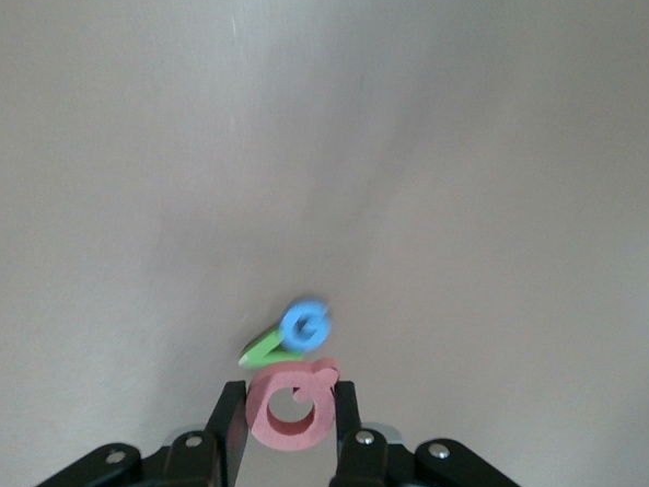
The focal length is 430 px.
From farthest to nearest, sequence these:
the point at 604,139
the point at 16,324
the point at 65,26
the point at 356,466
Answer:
1. the point at 604,139
2. the point at 16,324
3. the point at 65,26
4. the point at 356,466

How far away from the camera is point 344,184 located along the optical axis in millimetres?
266

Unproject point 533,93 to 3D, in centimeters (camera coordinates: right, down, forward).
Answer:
(13.3, -9.6, 27.2)

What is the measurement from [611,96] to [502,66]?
0.08 m

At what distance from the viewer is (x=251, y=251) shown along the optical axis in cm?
26.6

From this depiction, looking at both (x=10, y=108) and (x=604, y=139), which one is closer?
(x=10, y=108)

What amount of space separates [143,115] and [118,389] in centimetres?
17.5

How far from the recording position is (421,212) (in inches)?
10.94

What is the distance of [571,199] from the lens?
0.29 m

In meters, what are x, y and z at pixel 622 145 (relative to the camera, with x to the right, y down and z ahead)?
(0.202, -0.067, 0.290)

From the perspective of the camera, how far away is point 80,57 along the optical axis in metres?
0.23

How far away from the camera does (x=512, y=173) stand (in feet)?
0.92

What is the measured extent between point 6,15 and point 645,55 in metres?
0.38

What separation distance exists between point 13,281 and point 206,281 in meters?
0.11

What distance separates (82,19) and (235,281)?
16.8cm

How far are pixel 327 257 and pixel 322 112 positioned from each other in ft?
0.30

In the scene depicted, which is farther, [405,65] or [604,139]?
[604,139]

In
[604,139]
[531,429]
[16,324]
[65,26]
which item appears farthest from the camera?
[531,429]

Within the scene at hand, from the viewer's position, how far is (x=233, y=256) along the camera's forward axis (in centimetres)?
26.5

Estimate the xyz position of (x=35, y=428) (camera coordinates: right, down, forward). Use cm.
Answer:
(-19.0, 12.2, 27.1)

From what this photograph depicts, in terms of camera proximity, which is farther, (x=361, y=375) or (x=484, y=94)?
(x=361, y=375)

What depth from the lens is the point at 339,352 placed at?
11.48 inches

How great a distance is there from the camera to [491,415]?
0.32 meters
